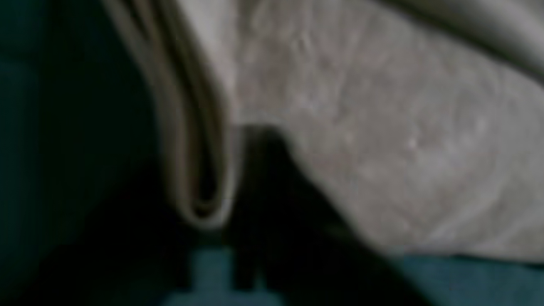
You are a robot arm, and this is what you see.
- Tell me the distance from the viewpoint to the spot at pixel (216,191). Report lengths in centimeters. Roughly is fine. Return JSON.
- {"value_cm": 10}
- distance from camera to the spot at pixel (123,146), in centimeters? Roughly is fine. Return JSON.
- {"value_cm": 9}
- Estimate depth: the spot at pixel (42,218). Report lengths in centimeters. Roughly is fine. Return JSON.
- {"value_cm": 8}
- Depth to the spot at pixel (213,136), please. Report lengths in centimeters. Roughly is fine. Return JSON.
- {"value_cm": 10}
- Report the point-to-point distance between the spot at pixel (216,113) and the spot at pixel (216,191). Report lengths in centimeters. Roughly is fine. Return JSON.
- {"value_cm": 2}
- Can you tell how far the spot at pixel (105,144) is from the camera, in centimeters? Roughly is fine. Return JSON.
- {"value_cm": 9}
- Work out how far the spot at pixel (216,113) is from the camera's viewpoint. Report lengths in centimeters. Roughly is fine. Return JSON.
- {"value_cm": 10}
